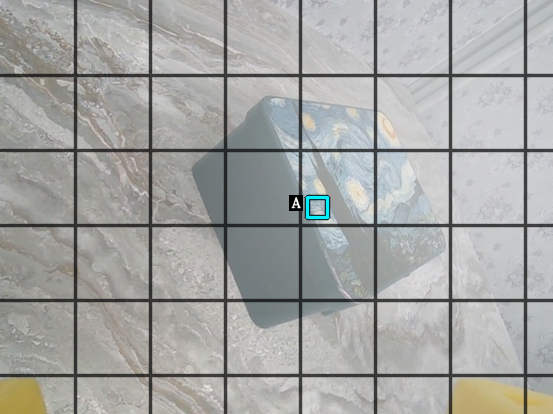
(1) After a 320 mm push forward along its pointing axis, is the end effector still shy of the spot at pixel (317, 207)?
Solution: Nope
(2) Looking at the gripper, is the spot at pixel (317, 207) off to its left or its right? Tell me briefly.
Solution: Going by the photo, right.
